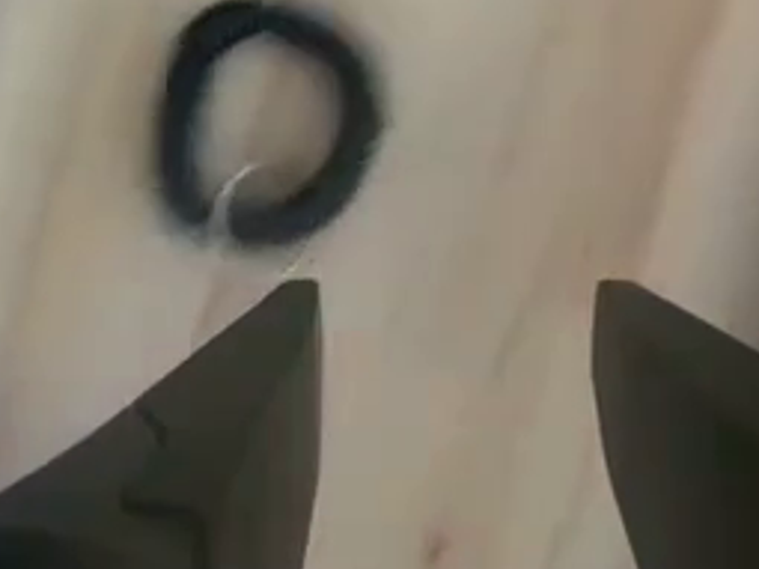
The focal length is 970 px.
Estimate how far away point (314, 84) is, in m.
0.199
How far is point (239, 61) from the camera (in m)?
0.196
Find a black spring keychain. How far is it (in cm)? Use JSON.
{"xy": [266, 224], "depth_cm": 19.8}
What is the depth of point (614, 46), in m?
0.210
